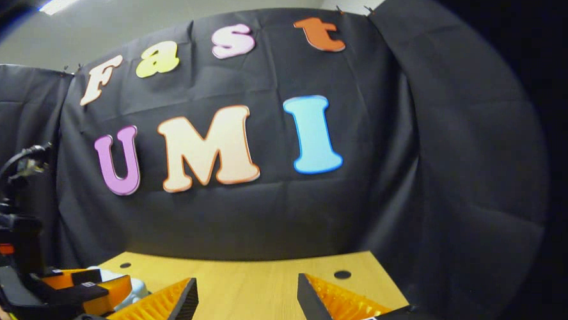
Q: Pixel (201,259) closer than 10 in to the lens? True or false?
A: false
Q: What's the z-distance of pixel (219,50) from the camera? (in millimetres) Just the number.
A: 781
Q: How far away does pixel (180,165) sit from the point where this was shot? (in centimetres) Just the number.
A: 70.4
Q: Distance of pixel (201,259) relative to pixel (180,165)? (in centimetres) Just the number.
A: 45.4
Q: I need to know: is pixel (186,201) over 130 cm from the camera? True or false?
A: false
